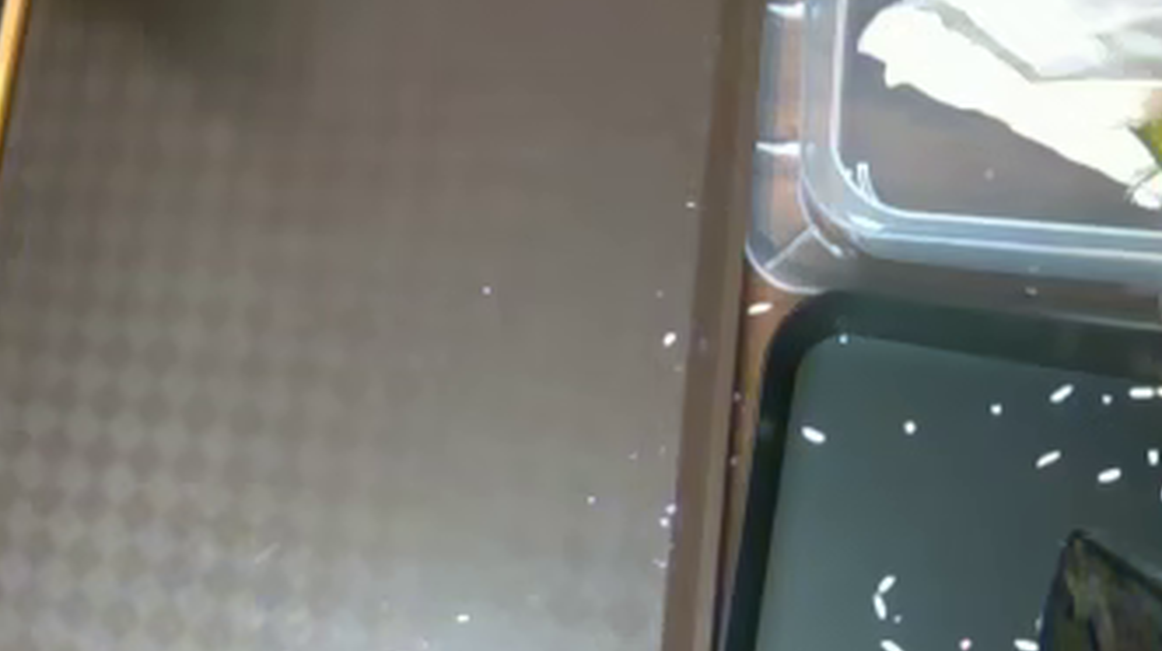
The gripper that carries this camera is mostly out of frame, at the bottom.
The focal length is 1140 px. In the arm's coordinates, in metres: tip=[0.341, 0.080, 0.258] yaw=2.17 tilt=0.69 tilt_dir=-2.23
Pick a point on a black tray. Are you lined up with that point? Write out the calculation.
Black tray: at (936, 509)
Where the gripper would land, going straight down: (690, 516)
Gap right in the image: about 0.071 m
Gap up in the image: about 0.003 m
Image right, in the arm's axes = (cos(yaw), sin(yaw)) = (cos(2.17), sin(2.17)) = (-0.564, 0.826)
Image up, in the arm's axes = (-sin(yaw), cos(yaw)) = (-0.826, -0.564)
Move = gap right * image right + gap up * image up = 0.071 * (-0.564, 0.826) + 0.003 * (-0.826, -0.564) = (-0.043, 0.057) m
Target = tip + move = (0.341, 0.080) + (-0.043, 0.057) = (0.298, 0.137) m
Distance to move = sqrt((-0.043)^2 + 0.057^2) = 0.071 m
Lined up (within 0.02 m)? 0.071 >= 0.02, so no
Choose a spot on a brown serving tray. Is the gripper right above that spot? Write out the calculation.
Brown serving tray: at (320, 477)
Where the gripper would land, going straight down: (690, 516)
Gap right in the image: about -0.119 m
Gap up in the image: about 0.010 m
Image right, in the arm's axes = (cos(yaw), sin(yaw)) = (cos(2.17), sin(2.17)) = (-0.564, 0.826)
Image up, in the arm's axes = (-sin(yaw), cos(yaw)) = (-0.826, -0.564)
Move = gap right * image right + gap up * image up = -0.119 * (-0.564, 0.826) + 0.010 * (-0.826, -0.564) = (0.059, -0.104) m
Target = tip + move = (0.341, 0.080) + (0.059, -0.104) = (0.400, -0.024) m
Distance to move = sqrt(0.059^2 + (-0.104)^2) = 0.120 m
Lined up (within 0.02 m)? 0.120 >= 0.02, so no
